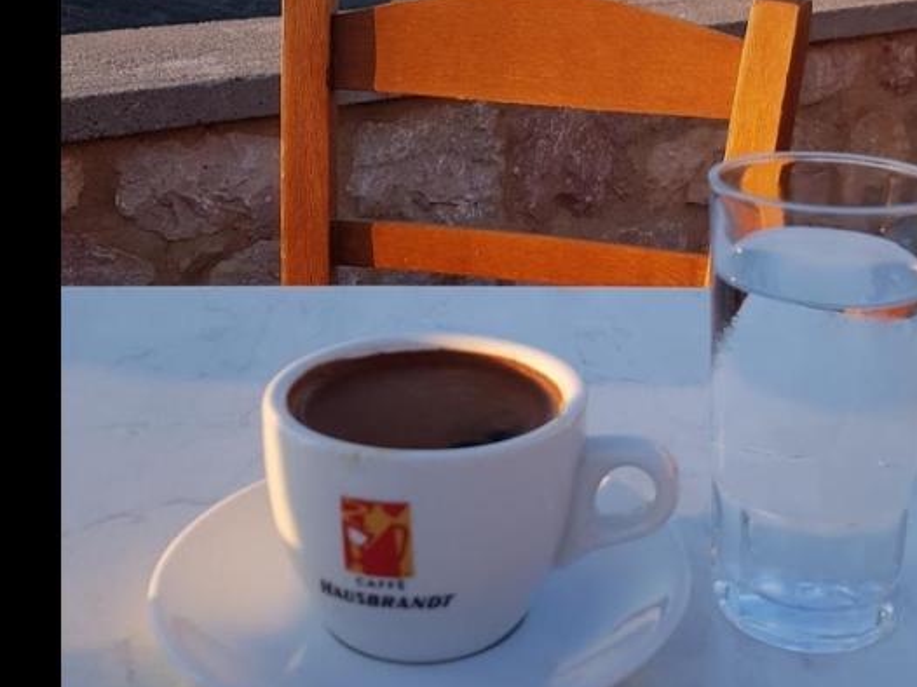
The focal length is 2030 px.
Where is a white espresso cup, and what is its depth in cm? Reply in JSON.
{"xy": [436, 492], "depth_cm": 49.5}
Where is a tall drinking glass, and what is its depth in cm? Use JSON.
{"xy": [818, 386], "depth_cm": 54.1}
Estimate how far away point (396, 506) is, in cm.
49.7
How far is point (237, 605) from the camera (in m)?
0.529
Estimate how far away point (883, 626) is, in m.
0.544
